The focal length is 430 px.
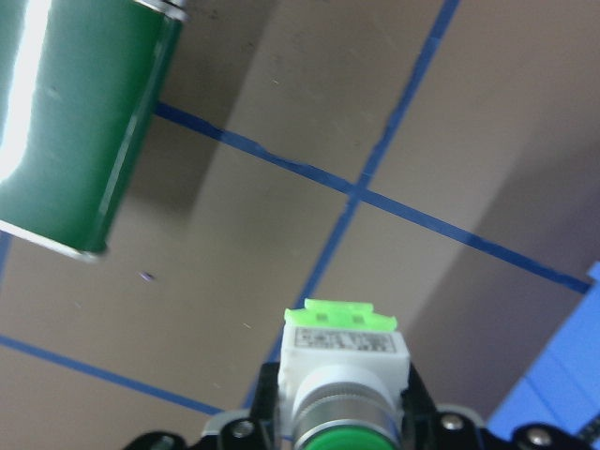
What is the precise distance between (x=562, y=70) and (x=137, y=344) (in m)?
0.398

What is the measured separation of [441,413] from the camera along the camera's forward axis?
118mm

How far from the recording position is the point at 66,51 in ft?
0.772

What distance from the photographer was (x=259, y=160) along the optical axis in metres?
0.325

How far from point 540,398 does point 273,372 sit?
312mm

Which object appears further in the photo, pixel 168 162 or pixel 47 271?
pixel 47 271

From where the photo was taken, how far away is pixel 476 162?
0.328 m

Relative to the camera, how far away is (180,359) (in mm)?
382

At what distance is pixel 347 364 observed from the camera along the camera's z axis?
0.135m

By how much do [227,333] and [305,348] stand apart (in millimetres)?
254

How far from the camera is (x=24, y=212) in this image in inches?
10.34

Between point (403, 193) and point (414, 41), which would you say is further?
point (403, 193)

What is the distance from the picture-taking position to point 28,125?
0.811ft

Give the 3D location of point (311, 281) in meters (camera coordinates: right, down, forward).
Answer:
(0.006, 0.047, 0.359)

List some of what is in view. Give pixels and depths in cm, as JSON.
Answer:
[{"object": "button", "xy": [342, 360], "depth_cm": 13.4}]

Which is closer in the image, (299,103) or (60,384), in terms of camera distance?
(299,103)

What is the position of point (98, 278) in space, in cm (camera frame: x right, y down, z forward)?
(-16.8, 4.5, 35.5)

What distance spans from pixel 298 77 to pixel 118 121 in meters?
0.126
